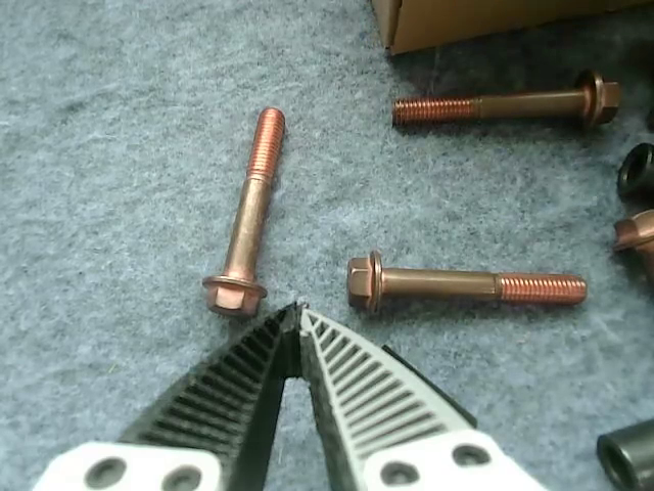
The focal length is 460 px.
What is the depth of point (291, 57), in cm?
17.9
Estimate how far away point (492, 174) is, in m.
0.162
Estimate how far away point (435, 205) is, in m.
0.160
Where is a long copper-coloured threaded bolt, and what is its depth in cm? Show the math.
Position in the image: (371, 281)
Edge pixels: (347, 281), (584, 281)
Apparent size = 584 - 347 = 237 px
Actual size ≈ 7.4 cm
Distance from the camera = focal length · actual size / apparent size = 460 · 7.4 / 237 = 14.4 cm
